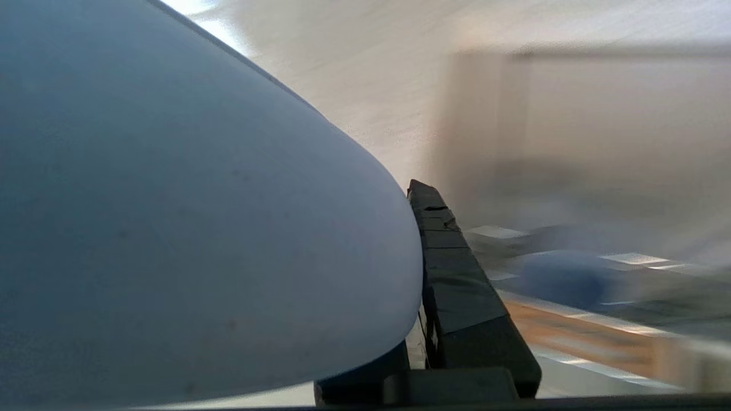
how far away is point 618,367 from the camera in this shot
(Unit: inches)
14.4 inches
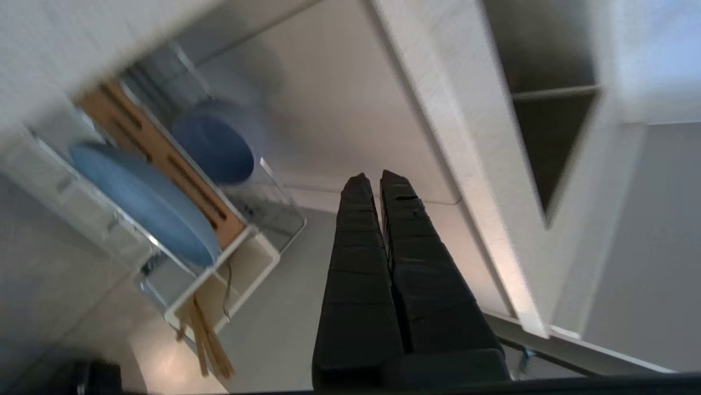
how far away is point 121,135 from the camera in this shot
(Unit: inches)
15.2 inches
